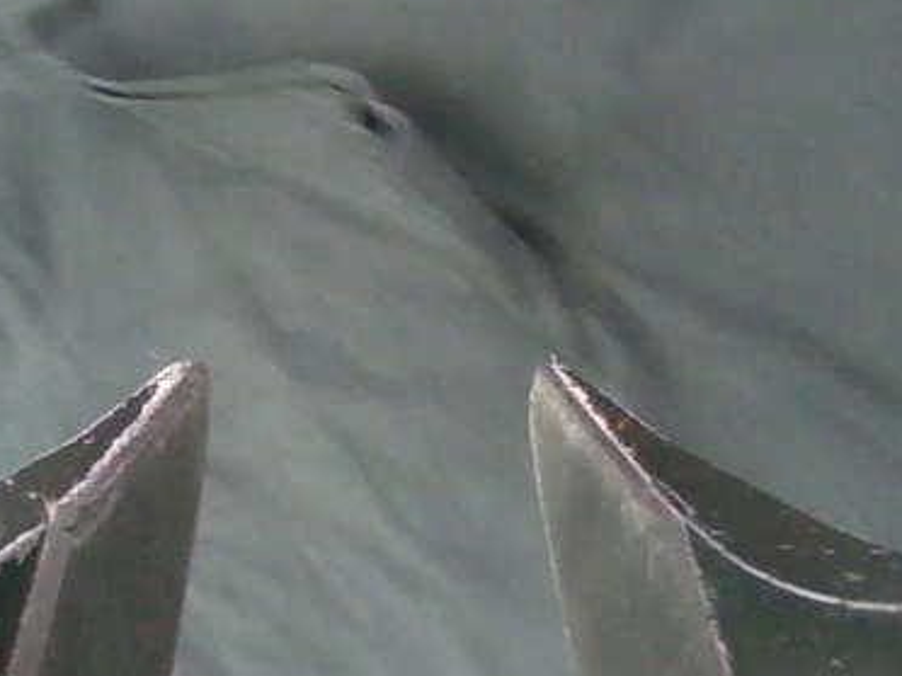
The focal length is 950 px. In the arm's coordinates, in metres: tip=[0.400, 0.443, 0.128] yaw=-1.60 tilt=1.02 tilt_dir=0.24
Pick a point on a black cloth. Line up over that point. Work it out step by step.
Black cloth: pixel (743, 105)
Going straight down, the gripper lands at: (543, 366)
Gap right in the picture ≈ 0.052 m
Gap up in the picture ≈ 0.065 m
Picture right, in the arm's axes = (cos(yaw), sin(yaw)) = (cos(-1.60), sin(-1.60)) = (-0.029, -1.000)
Picture up, in the arm's axes = (-sin(yaw), cos(yaw)) = (1.000, -0.029)
Move = gap right * picture right + gap up * picture up = 0.052 * (-0.029, -1.000) + 0.065 * (1.000, -0.029) = (0.063, -0.054) m
Goal = tip + move = (0.400, 0.443) + (0.063, -0.054) = (0.463, 0.389) m
Length of the move = sqrt(0.063^2 + (-0.054)^2) = 0.083 m
Lined up before moving (within 0.02 m)? 0.083 >= 0.02, so no
